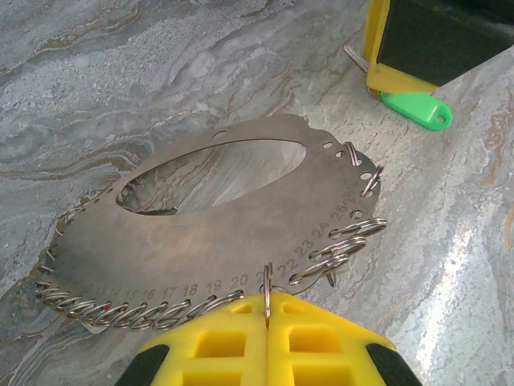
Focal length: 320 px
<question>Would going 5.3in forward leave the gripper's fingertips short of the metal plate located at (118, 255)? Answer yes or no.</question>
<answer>no</answer>
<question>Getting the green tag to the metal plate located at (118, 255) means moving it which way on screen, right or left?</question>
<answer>left</answer>
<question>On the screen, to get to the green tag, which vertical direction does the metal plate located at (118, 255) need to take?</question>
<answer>up</answer>
